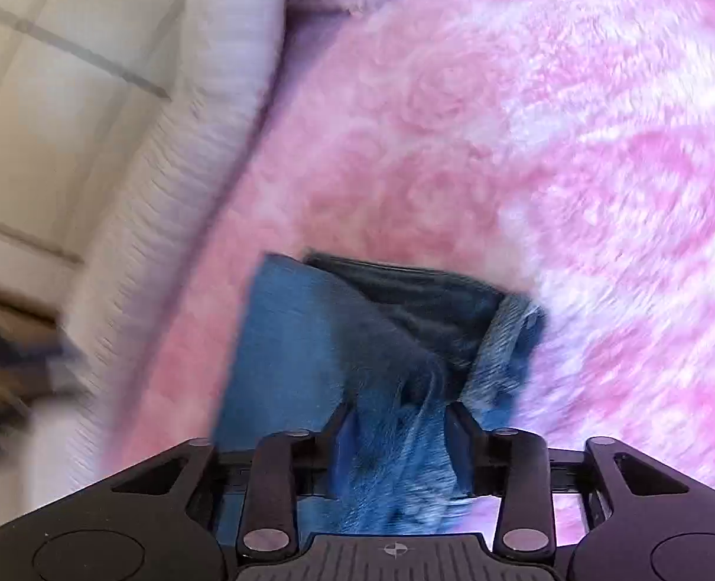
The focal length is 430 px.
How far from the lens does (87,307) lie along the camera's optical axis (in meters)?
0.658

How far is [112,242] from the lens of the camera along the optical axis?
2.115ft

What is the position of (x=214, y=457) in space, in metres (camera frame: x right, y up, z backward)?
(-0.030, -0.034, -0.082)

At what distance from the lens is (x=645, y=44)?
0.186 m

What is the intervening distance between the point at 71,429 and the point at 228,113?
63.3 cm

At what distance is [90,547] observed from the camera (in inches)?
1.87

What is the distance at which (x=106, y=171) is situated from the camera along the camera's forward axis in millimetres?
1606

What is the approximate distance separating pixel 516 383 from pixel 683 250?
0.302 ft

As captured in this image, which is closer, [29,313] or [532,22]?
[532,22]

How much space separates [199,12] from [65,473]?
2.844 feet

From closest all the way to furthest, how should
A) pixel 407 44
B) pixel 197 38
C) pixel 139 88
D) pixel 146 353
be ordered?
pixel 407 44
pixel 197 38
pixel 146 353
pixel 139 88

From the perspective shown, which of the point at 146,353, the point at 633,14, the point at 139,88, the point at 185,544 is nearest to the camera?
the point at 185,544

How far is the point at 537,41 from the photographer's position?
0.256 m

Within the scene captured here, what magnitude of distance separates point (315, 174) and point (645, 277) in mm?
334

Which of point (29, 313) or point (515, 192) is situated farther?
point (29, 313)

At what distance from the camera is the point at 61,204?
1.563 metres

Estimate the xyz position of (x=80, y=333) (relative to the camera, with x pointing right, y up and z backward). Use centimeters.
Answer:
(-49.6, -7.2, -65.8)

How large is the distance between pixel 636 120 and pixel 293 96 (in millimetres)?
484

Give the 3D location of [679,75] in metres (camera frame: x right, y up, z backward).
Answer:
(0.171, 0.119, -0.165)

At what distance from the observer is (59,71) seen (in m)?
1.282

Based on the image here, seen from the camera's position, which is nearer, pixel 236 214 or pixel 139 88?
pixel 236 214

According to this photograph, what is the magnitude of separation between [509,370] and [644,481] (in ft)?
0.352

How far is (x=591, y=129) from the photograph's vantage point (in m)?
0.204
